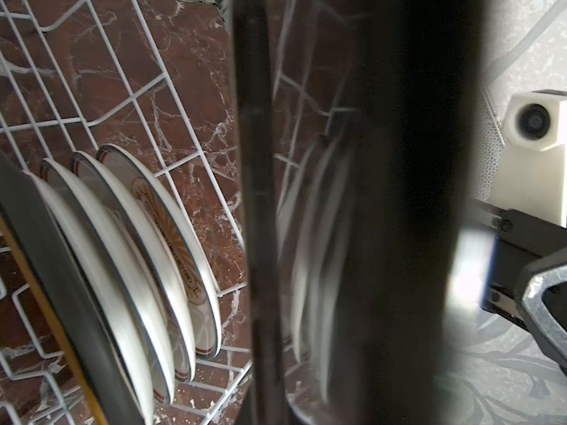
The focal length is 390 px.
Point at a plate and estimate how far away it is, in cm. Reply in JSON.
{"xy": [97, 178], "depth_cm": 23.8}
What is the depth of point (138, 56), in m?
0.541
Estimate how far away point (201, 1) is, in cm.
73.9
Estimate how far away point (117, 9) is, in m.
0.536
